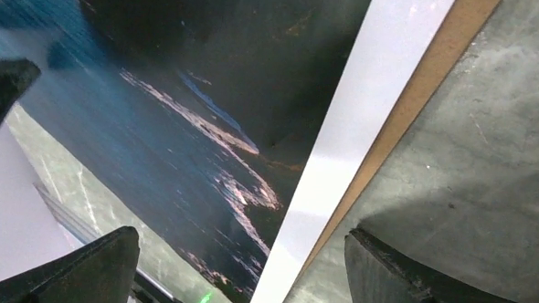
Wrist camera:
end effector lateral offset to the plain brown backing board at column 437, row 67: Right by 5 centimetres
